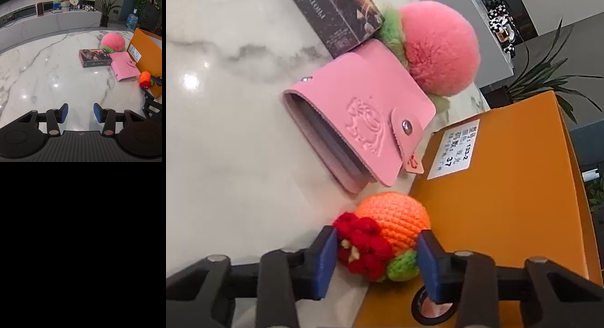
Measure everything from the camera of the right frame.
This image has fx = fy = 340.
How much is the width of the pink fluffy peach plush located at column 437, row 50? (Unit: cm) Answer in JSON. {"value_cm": 8.1}
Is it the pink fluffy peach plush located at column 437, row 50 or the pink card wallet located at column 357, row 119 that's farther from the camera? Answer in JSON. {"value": "pink fluffy peach plush"}
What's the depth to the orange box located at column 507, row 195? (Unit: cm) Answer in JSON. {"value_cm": 18.3}
